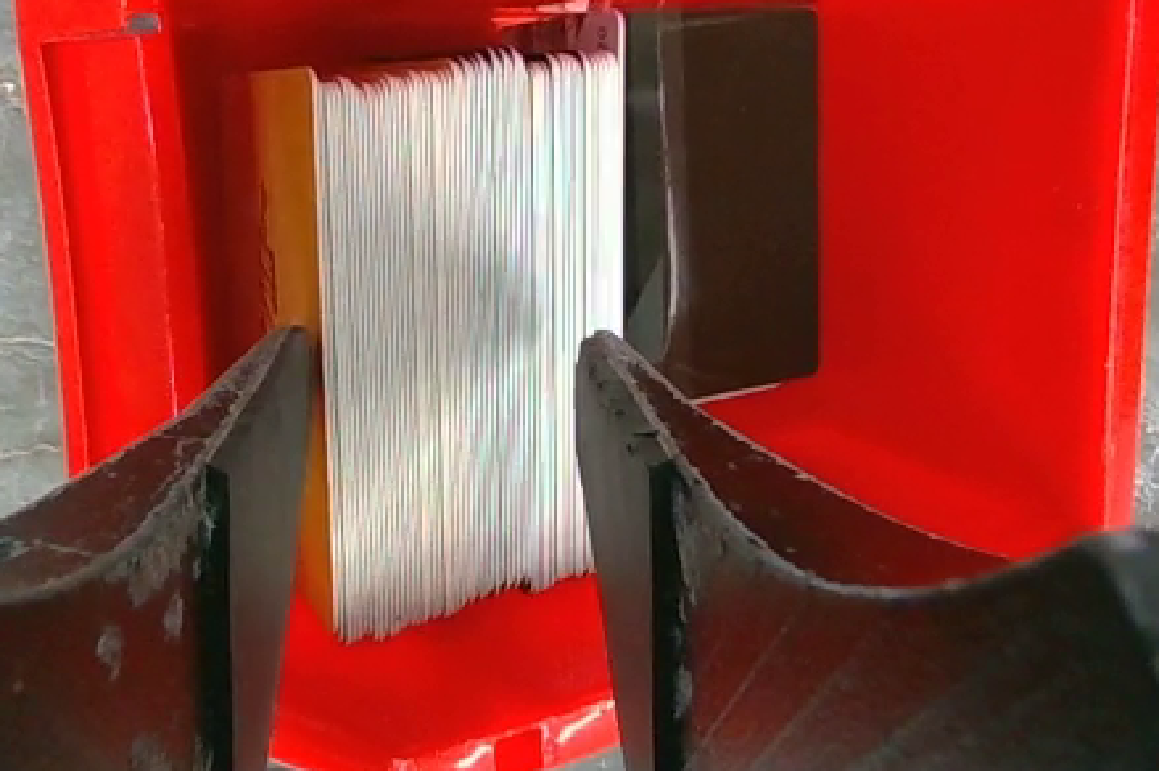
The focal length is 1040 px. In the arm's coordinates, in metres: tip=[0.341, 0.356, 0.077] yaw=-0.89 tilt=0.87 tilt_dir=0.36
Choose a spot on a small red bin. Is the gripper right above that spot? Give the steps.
Small red bin: pixel (991, 30)
Spot straight below the gripper: (429, 350)
Gap right in the image ≈ 0.112 m
Gap up in the image ≈ 0.051 m
Image right, in the arm's axes = (cos(yaw), sin(yaw)) = (cos(-0.89), sin(-0.89)) = (0.629, -0.777)
Image up, in the arm's axes = (-sin(yaw), cos(yaw)) = (0.777, 0.629)
Move = gap right * image right + gap up * image up = 0.112 * (0.629, -0.777) + 0.051 * (0.777, 0.629) = (0.110, -0.055) m
New position = tip + move = (0.341, 0.356) + (0.110, -0.055) = (0.451, 0.301) m
Length of the move = sqrt(0.110^2 + (-0.055)^2) = 0.123 m
Lined up (within 0.02 m)? 0.123 >= 0.02, so no
